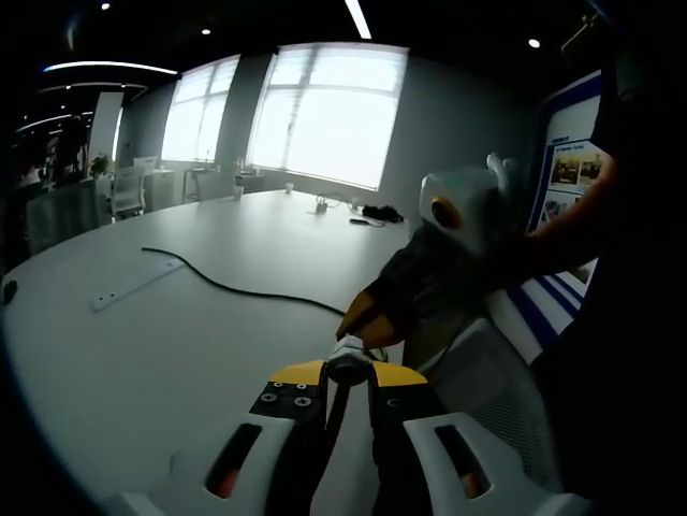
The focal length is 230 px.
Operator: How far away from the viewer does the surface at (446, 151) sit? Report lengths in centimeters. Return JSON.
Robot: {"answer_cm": 205.8}
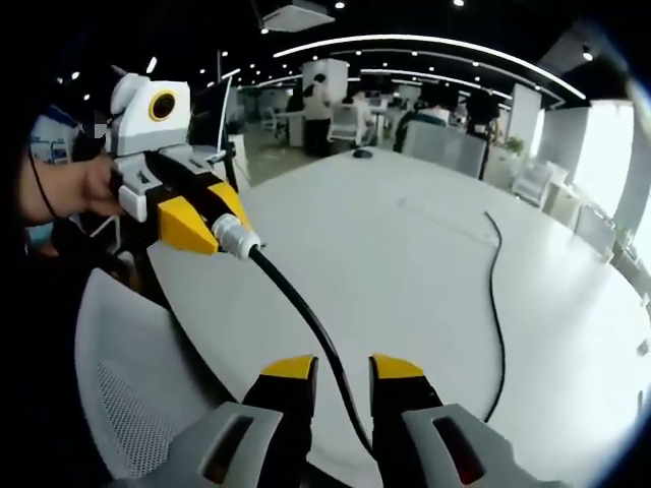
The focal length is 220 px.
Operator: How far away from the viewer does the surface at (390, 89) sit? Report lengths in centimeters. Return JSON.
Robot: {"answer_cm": 269.1}
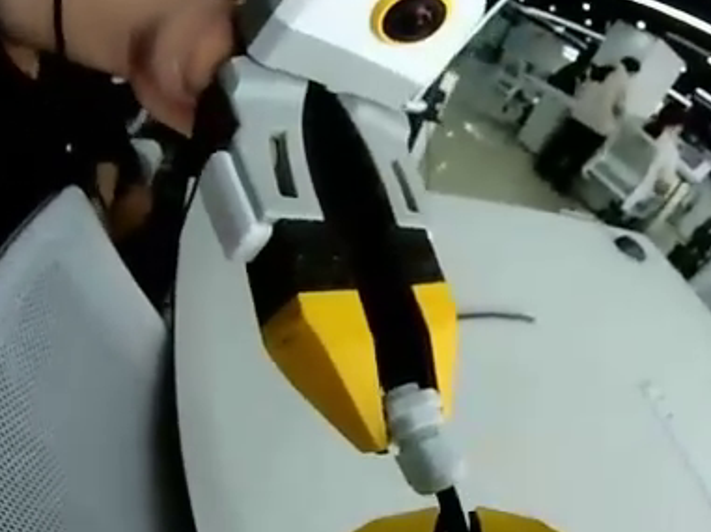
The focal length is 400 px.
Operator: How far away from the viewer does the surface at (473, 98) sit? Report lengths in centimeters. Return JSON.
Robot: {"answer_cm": 443.3}
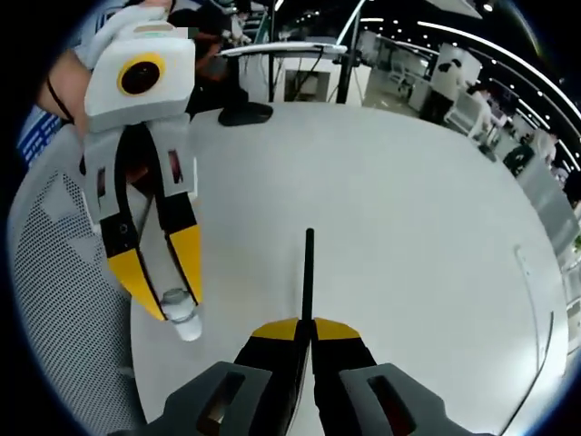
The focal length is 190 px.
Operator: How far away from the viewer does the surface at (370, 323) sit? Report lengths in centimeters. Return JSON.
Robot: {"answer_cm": 13.2}
